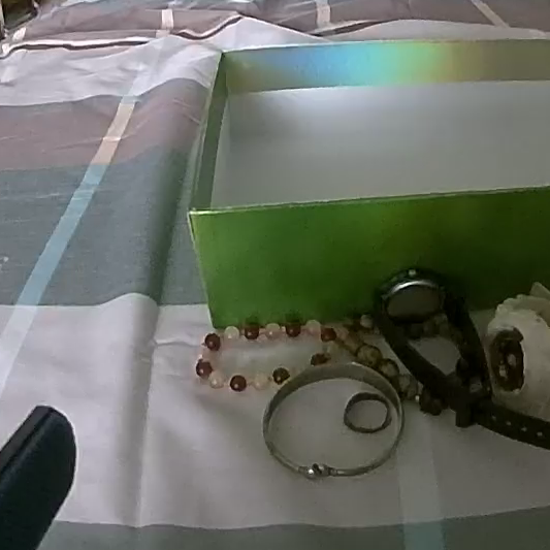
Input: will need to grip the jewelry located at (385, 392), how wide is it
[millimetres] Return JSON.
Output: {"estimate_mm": 61}
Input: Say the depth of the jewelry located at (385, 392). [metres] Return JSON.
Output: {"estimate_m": 0.277}
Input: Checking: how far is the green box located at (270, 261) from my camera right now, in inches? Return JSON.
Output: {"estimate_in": 11.3}
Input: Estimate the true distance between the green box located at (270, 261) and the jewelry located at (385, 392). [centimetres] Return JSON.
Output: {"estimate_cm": 7.9}
